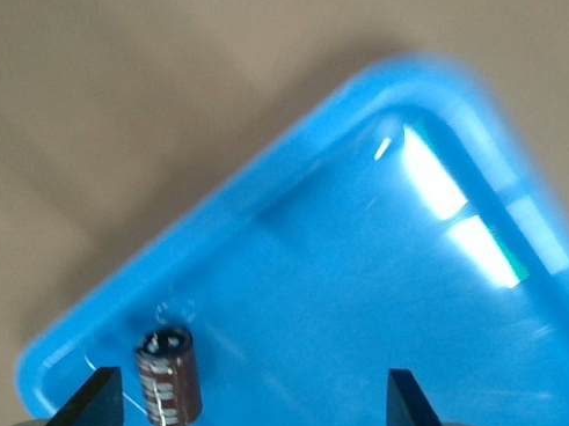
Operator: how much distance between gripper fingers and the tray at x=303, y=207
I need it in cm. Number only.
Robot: 8.8
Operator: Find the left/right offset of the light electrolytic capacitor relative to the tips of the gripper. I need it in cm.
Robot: left by 4.2
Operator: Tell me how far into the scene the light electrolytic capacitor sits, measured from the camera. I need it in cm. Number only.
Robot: 20.7
